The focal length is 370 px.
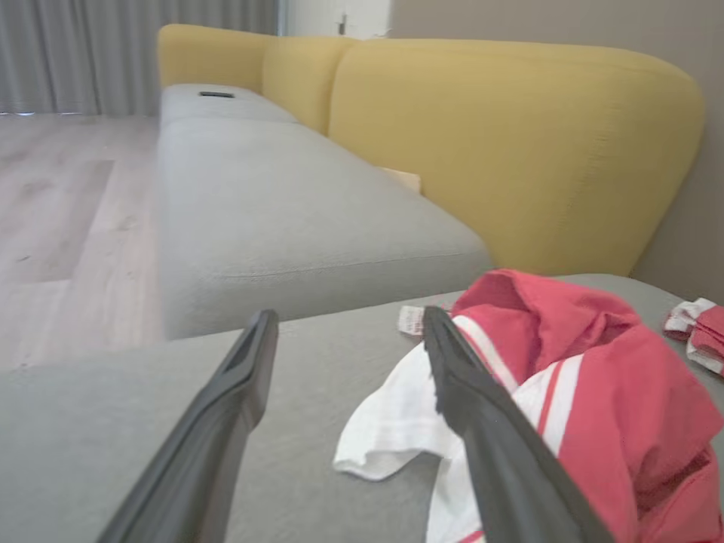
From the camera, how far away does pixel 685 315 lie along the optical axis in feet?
1.26

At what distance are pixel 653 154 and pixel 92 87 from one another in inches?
140.96

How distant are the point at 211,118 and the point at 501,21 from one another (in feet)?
3.12

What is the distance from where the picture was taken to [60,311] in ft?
2.77

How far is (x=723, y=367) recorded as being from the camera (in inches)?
13.67

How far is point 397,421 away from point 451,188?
72.9cm

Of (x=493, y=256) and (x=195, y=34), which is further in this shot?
(x=195, y=34)

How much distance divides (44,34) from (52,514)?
11.922 ft

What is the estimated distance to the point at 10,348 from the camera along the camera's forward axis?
28.23 inches

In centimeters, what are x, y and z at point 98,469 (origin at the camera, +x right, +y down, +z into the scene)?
(-15.2, 11.4, 19.7)

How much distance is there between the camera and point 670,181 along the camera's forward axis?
26.54 inches

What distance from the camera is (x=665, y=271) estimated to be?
0.76m

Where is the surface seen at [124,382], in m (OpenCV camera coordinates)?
(-0.177, 0.083, 0.262)

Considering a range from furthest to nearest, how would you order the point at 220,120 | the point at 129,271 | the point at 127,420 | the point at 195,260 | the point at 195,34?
the point at 195,34 > the point at 220,120 > the point at 129,271 > the point at 195,260 > the point at 127,420

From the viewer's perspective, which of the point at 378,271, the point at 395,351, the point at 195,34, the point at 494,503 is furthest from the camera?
the point at 195,34

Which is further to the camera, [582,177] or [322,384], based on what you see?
[582,177]

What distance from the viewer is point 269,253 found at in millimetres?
523

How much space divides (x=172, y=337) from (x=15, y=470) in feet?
1.09

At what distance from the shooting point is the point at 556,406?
0.634 feet

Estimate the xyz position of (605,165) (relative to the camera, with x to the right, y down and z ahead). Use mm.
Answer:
(387, -168, 598)

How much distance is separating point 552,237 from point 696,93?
0.33 meters

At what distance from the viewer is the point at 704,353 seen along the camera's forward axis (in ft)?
1.18

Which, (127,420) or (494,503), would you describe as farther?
(127,420)
